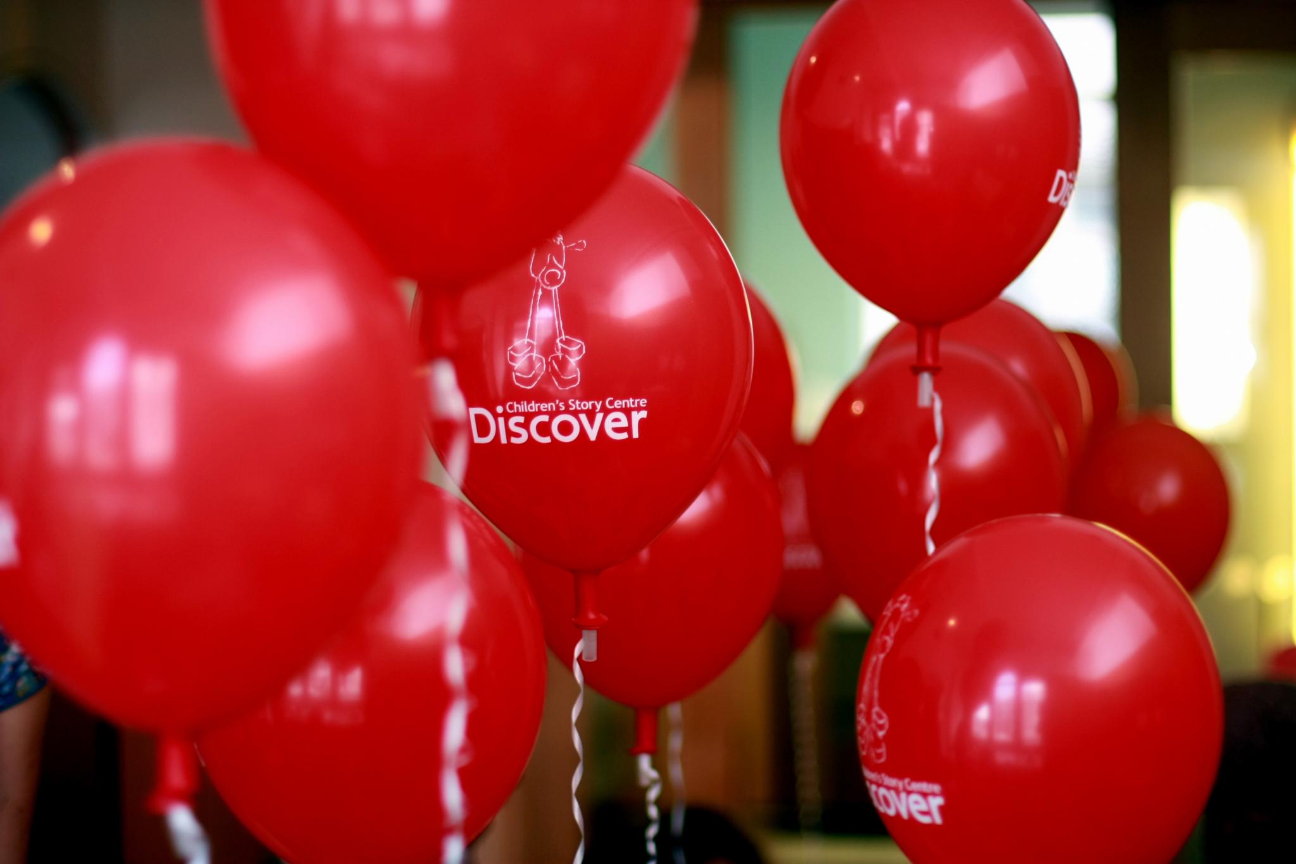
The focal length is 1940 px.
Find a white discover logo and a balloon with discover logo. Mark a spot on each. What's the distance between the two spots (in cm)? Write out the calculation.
White discover logo: pixel (559, 424), depth ~ 125.1 cm
Balloon with discover logo: pixel (599, 380), depth ~ 124.4 cm
Offset across the image ~ 3.8 cm
Depth offset = 125.1 - 124.4 = 0.7 cm
Straight-line distance = sqrt(offset across the image**2 + depth offset**2) = sqrt(3.8**2 + 0.7**2) = 3.9 cm
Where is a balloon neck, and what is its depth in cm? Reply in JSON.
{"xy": [588, 613], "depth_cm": 131.2}
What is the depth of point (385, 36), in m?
0.973
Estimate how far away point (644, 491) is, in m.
1.269
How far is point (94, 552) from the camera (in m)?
0.922
